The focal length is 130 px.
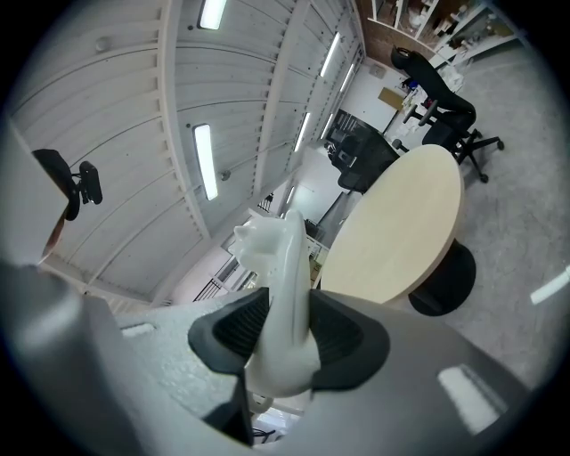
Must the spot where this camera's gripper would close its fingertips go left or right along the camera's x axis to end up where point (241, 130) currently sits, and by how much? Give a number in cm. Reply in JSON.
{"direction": "left", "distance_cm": 79.9}

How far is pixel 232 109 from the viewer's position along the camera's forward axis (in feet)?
4.96

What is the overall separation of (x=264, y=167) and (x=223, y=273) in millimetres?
2492

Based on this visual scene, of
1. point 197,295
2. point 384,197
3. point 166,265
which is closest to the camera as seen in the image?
point 384,197

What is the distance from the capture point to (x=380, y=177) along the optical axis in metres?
0.83

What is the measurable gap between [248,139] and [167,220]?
1977 mm

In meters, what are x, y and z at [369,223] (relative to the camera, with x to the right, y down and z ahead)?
(0.420, -0.009, 0.652)

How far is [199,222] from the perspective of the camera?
2.13 metres

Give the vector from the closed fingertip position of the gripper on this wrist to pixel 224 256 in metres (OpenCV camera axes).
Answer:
(-3.830, 1.863, 7.387)

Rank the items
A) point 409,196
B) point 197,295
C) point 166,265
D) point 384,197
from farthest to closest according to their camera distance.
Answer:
point 197,295
point 166,265
point 384,197
point 409,196

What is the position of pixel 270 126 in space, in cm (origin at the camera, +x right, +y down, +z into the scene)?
(-37.2, -193.7, 229.3)

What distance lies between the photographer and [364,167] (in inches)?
33.36

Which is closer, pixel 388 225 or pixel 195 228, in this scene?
pixel 388 225

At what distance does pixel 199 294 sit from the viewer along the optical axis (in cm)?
588.7

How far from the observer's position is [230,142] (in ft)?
6.30

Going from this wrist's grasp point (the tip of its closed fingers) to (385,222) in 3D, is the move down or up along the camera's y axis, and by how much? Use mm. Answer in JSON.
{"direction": "up", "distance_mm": 64}

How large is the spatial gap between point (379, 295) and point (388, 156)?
0.91 meters

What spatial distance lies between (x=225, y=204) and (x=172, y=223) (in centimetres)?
125.8

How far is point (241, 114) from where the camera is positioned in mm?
1713

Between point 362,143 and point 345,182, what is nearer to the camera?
point 362,143

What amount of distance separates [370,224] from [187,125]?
2025 millimetres

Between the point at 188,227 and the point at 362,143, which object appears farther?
the point at 188,227

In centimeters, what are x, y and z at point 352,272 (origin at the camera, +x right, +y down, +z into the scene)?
(26.3, 20.1, 51.8)

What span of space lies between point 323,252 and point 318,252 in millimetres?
118

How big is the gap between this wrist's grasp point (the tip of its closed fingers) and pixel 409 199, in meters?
0.56

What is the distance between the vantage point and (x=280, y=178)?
4.52m

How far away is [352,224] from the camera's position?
895mm
